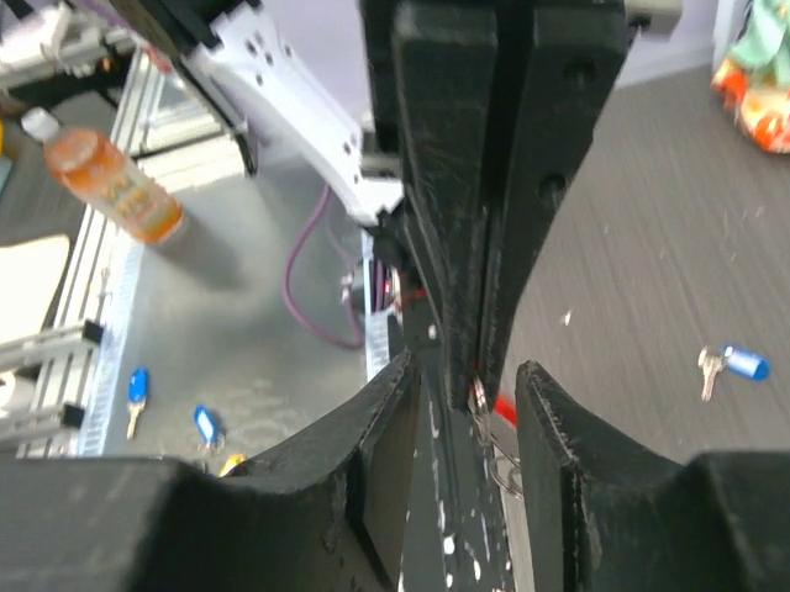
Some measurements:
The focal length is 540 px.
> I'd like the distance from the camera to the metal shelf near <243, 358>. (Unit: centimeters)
64.1 cm
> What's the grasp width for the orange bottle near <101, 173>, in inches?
3.1 in
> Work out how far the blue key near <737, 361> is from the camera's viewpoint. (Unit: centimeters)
51.0 cm
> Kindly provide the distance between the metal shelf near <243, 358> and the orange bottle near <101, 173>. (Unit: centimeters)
29.0 cm
